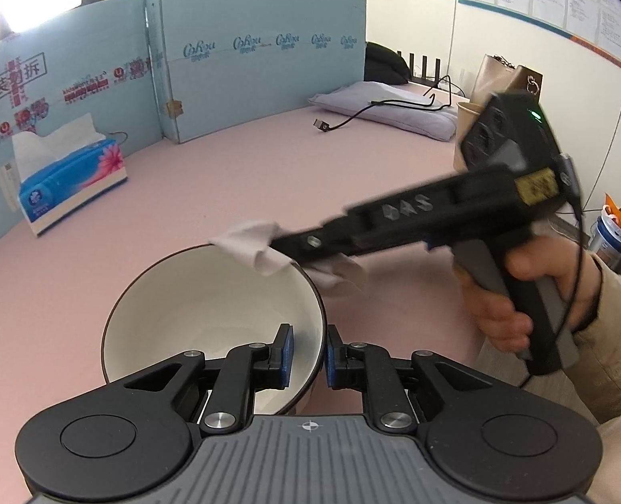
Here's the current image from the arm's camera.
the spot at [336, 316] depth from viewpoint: 196 mm
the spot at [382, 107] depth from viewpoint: 484 mm
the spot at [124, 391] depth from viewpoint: 61 mm
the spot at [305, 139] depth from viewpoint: 428 mm
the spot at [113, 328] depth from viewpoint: 135 mm
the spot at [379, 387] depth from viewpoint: 72 mm
